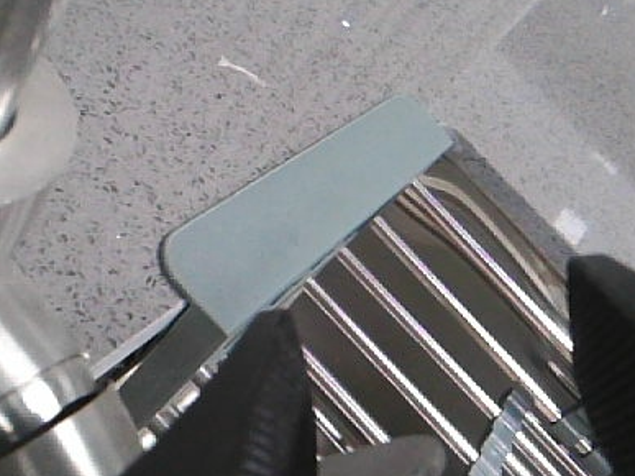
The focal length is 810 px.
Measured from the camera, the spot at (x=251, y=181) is 0.293 metres away.
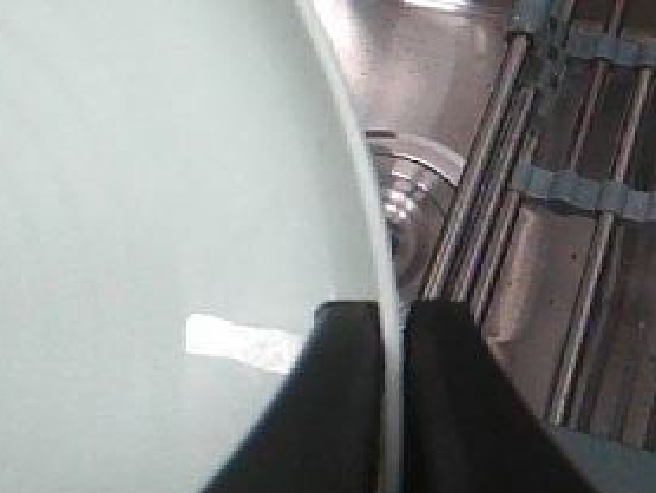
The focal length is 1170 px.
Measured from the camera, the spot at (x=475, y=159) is 0.358 metres away.
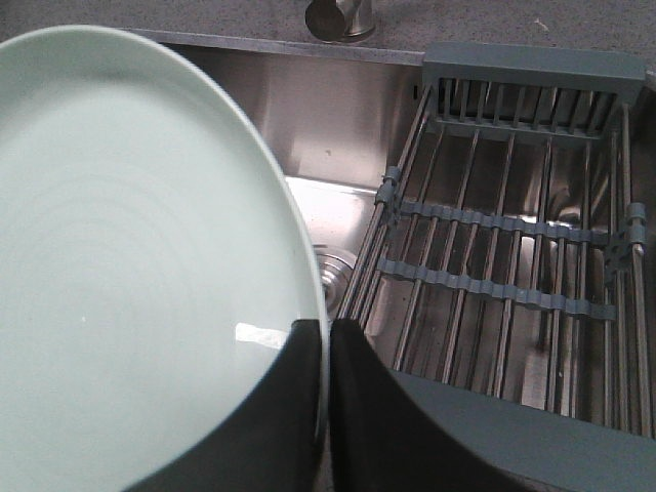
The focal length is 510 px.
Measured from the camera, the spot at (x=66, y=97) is 0.180 metres away.
